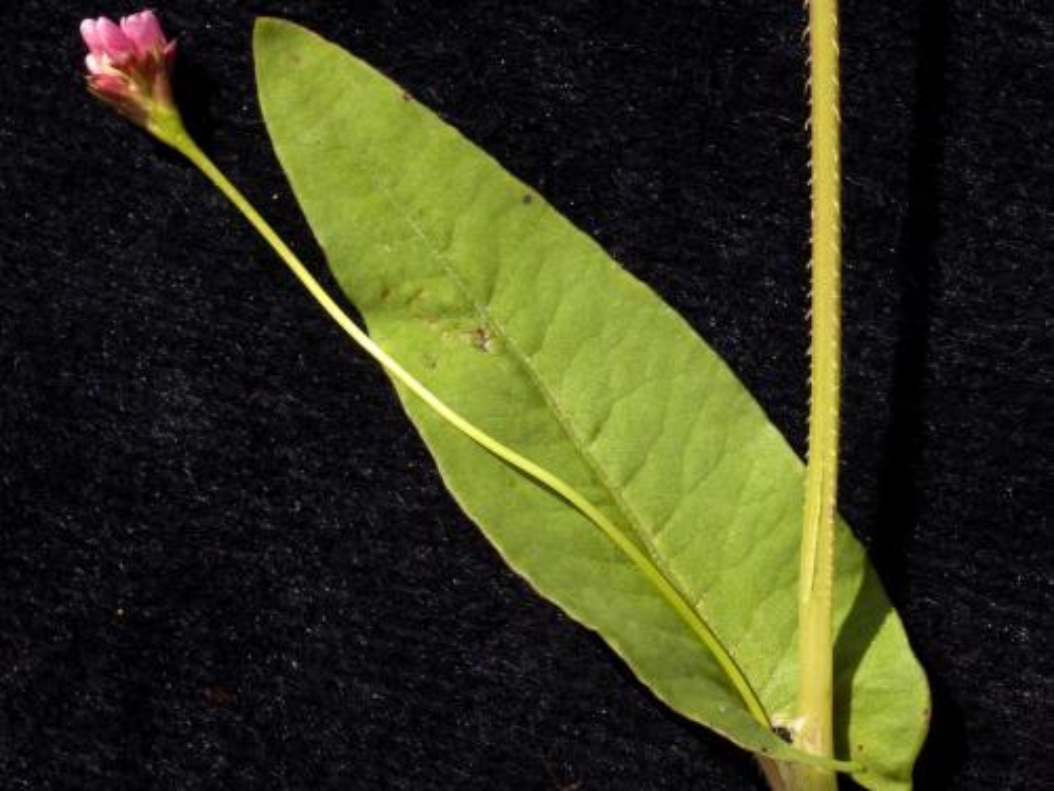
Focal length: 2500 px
The true length of the green stem segment at pixel [477, 435], not its pixel size, is 0.064 m.
The green stem segment at pixel [477, 435] sits 0.181 m from the camera.
From where the picture was taken, the flower bud is about 0.191 m away.
